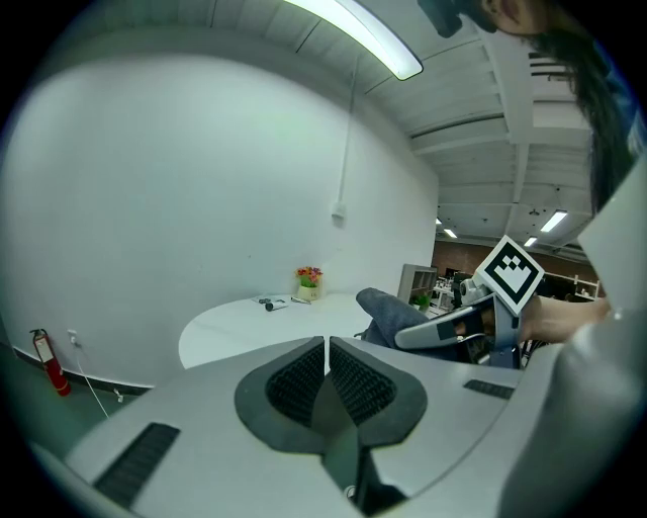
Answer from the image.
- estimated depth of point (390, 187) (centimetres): 131.4
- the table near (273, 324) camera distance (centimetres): 55.8
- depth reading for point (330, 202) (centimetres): 98.1
